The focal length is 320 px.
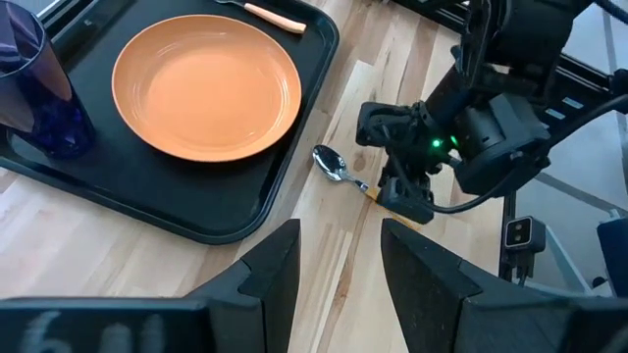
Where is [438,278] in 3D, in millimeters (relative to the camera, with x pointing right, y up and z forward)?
(26, -21, 67)

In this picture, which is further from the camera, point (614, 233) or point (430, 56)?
point (614, 233)

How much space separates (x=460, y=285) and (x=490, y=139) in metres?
0.23

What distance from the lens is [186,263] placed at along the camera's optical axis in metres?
0.38

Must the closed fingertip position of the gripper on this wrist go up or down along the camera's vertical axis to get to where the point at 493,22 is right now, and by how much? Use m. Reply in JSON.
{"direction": "up", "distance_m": 0.144}

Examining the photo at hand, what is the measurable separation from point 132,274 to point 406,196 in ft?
1.05

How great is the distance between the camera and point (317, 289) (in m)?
0.40

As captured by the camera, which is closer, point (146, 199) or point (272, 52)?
point (146, 199)

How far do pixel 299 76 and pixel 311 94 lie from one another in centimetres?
4.6

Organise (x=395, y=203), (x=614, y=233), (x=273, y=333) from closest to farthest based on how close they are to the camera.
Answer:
(x=273, y=333)
(x=395, y=203)
(x=614, y=233)

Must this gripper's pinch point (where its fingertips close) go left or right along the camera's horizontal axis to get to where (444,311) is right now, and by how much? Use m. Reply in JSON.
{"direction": "right", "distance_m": 0.017}

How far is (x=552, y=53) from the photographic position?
0.26 metres

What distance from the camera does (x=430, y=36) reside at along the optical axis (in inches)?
26.25

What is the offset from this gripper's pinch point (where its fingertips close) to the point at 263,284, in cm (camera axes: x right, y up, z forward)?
(-2.1, -0.2, -4.7)

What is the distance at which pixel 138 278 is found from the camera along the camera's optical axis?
35.8 centimetres

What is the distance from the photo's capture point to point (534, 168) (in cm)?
26.5

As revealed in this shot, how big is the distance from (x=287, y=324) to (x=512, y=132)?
0.25m

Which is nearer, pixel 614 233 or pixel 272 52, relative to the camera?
pixel 272 52

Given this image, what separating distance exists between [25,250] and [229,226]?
216mm

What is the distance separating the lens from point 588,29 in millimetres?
2440

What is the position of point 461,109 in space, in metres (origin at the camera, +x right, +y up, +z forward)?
(0.137, 0.066, 0.298)

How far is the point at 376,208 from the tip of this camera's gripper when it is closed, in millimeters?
370

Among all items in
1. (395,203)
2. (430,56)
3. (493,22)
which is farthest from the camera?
(430,56)

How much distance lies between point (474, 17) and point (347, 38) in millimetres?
367

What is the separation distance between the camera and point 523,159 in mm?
253

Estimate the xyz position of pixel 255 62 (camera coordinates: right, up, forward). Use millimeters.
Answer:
(-97, 187, 507)

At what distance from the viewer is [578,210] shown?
69.95 inches
